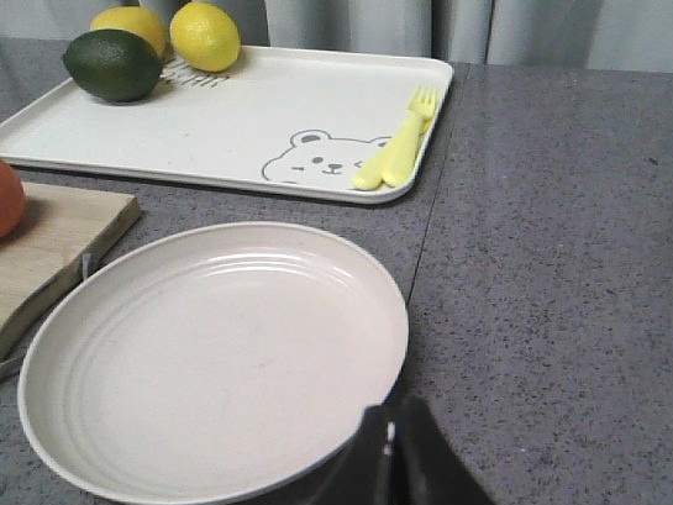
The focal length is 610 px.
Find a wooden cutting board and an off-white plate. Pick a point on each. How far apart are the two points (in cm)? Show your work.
Wooden cutting board: pixel (69, 222), depth: about 42.2 cm
Off-white plate: pixel (220, 358), depth: about 34.2 cm
Gap across the image: about 15.1 cm
Depth gap = 42.2 - 34.2 = 8.0 cm
Total distance = sqrt(gap across the image^2 + depth gap^2) = sqrt(15.1^2 + 8.0^2) = 17.1 cm
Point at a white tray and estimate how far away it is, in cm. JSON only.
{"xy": [248, 129], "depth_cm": 55.0}
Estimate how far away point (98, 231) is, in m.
0.414
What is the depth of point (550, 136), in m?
0.534
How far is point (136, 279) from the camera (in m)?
0.374
